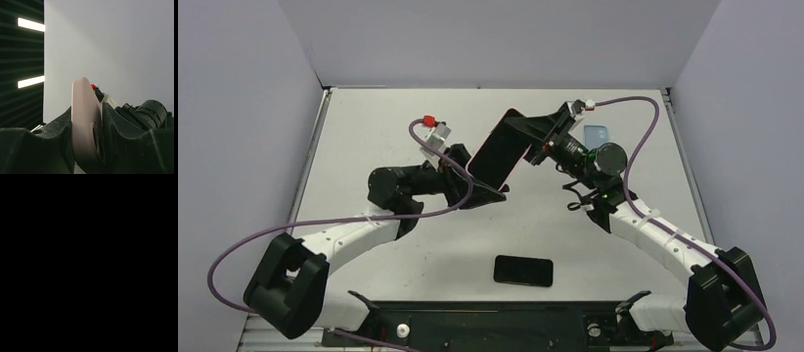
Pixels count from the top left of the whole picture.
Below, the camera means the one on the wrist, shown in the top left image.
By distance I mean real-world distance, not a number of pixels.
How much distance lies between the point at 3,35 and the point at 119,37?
200.7cm

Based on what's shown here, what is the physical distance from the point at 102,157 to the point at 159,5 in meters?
0.71

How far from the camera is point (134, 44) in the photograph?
2.190 feet

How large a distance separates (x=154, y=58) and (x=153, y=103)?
430 millimetres

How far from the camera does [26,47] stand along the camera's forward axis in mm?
2558

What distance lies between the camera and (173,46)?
613 millimetres

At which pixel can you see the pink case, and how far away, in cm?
(85,123), 9.5 cm

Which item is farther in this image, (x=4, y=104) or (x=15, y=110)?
(x=15, y=110)

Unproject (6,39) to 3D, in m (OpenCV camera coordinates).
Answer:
(-1.193, -0.699, 2.159)

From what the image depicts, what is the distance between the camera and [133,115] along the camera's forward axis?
226 mm

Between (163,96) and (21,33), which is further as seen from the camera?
(21,33)

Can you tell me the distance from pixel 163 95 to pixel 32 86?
9.326ft

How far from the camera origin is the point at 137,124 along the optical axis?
0.715ft

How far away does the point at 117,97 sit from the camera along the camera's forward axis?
0.76 metres

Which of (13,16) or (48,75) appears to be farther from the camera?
(13,16)

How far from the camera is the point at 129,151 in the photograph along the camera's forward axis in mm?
49

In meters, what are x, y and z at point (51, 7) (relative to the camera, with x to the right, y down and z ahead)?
(-0.193, -0.430, 0.776)

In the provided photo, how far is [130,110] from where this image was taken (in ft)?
0.77
